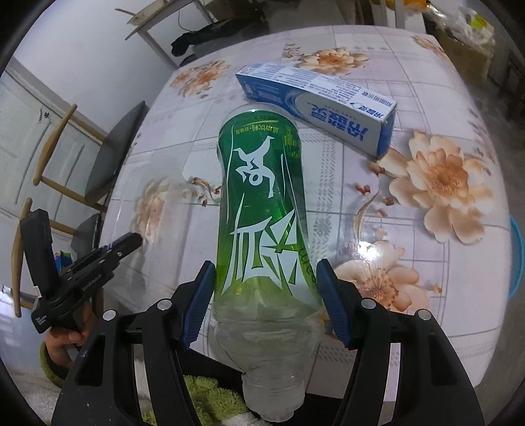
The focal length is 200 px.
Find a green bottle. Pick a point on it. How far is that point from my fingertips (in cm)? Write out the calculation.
Where the fingertips would meet: pixel (270, 270), depth ≈ 12.9 cm
Green bottle: pixel (262, 203), depth ≈ 11.7 cm
Forward = object depth - fingertip depth = 11.7 - 12.9 = -1.2 cm
Right of the fingertips ≈ -0.4 cm
Down from the fingertips ≈ -4.3 cm
Total distance = sqrt(forward^2 + right^2 + down^2) = sqrt((-1.2)^2 + (-0.4)^2 + (-4.3)^2) = 4.5 cm
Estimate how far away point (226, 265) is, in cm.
10.7
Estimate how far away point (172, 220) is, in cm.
22.3
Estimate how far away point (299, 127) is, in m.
0.204
